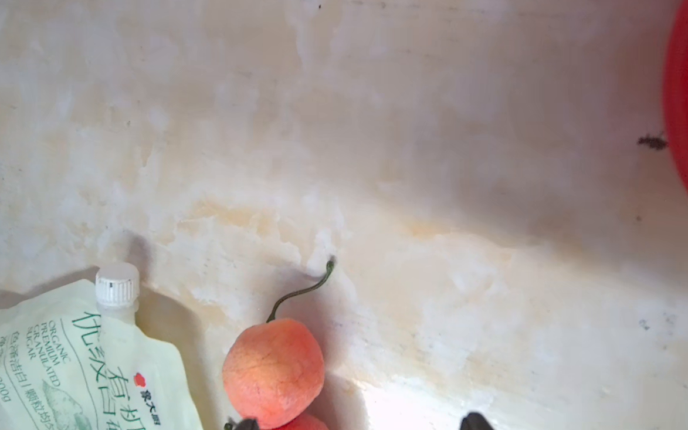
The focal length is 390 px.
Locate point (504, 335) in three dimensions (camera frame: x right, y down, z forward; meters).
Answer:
(0.063, 0.044, 0.153)

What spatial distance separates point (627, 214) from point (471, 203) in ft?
0.17

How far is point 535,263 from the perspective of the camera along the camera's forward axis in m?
0.15

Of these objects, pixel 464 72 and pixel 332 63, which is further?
pixel 332 63

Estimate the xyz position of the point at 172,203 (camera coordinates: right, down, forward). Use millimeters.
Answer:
(-93, -6, 220)

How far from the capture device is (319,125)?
0.18 m

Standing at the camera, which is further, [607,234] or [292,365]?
[292,365]

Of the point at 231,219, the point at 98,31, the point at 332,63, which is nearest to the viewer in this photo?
the point at 332,63

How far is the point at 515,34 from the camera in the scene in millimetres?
146

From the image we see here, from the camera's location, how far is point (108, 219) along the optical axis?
0.24m

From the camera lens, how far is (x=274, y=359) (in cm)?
15.7

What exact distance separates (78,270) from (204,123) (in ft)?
0.42

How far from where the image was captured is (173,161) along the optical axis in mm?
218

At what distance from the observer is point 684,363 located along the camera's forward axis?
5.09 inches

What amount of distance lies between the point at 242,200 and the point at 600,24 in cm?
16.5

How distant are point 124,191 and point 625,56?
0.818ft

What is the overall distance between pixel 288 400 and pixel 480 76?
0.460 ft

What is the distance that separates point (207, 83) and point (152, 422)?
17.5cm

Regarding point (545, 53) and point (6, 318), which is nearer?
point (545, 53)

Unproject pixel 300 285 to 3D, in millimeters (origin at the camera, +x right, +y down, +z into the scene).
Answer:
(-21, 31, 190)

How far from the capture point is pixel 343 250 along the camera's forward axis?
0.18 metres

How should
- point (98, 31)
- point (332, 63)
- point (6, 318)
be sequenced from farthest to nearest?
point (6, 318) → point (98, 31) → point (332, 63)

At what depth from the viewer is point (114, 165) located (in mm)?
236
